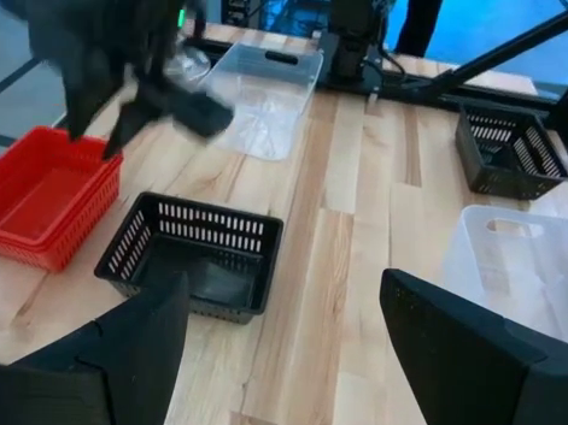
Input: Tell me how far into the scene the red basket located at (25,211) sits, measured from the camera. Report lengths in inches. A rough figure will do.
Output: 18 inches
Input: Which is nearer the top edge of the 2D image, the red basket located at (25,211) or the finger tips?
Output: the red basket located at (25,211)
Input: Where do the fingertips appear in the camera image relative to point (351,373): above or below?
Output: above
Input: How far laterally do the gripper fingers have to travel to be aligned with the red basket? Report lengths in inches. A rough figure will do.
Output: 11 inches left
